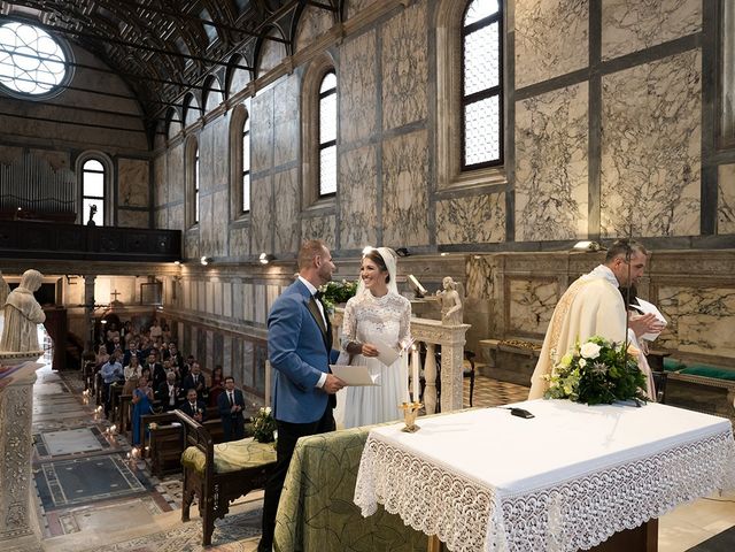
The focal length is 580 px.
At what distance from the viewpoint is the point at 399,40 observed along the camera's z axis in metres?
11.4

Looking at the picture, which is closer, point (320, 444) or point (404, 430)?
point (404, 430)

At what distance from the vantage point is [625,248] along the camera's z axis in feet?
13.8

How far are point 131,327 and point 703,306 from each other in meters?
23.1

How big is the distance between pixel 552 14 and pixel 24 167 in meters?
21.7

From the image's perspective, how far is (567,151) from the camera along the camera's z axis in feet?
26.9

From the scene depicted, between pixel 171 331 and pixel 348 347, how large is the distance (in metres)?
21.5

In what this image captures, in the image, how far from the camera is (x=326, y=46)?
1371cm

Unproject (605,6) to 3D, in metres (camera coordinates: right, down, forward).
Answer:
(3.17, -3.58, 7.67)

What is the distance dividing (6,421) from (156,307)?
20.7 m

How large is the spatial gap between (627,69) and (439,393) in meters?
4.82

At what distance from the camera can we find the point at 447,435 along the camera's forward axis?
9.07 feet

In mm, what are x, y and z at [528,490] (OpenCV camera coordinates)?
(615, 817, 2201)

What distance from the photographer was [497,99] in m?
9.80

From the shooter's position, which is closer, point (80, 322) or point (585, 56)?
point (585, 56)

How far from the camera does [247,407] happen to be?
17250 millimetres

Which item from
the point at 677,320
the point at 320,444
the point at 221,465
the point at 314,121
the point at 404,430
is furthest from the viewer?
the point at 314,121

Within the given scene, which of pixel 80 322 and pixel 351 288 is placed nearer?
pixel 351 288

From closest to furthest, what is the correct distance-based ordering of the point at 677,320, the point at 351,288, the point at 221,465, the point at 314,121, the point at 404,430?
the point at 404,430
the point at 221,465
the point at 677,320
the point at 351,288
the point at 314,121

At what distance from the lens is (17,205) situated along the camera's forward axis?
2288 centimetres

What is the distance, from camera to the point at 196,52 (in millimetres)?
19656

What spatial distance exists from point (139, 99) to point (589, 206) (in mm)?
22065

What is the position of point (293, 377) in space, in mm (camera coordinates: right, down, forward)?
(-482, 661, 3754)
